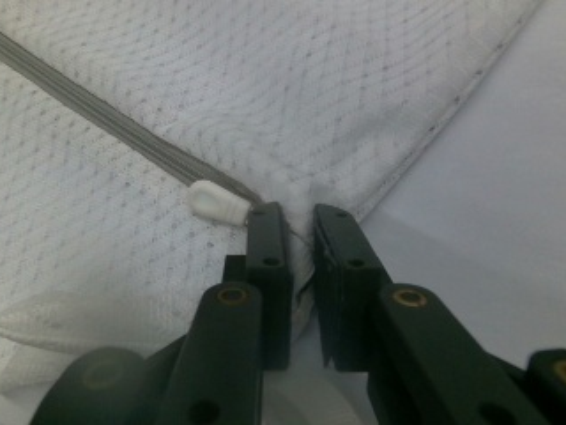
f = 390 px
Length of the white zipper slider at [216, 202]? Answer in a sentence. It's 17 millimetres long.
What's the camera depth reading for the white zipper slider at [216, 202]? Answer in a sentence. The camera is 100 millimetres from the white zipper slider at [216, 202].
